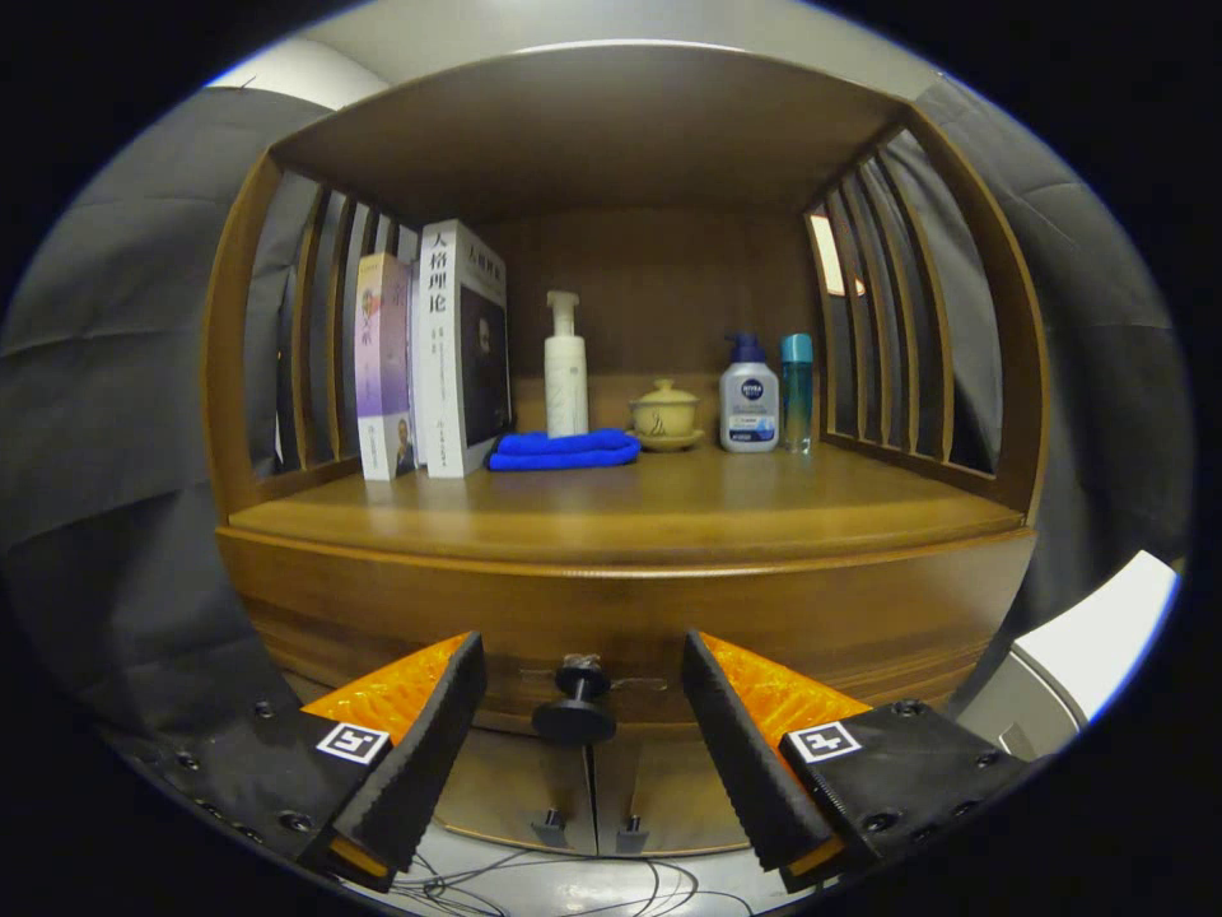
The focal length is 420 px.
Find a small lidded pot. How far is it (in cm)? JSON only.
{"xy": [666, 414], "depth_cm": 41.0}
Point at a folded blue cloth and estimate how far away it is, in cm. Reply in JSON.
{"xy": [565, 445], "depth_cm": 36.6}
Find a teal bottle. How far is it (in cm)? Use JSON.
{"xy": [798, 390], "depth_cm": 39.9}
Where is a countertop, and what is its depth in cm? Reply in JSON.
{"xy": [646, 508], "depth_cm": 23.5}
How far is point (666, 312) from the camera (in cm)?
47.5
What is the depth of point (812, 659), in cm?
15.9
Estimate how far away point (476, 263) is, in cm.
35.5
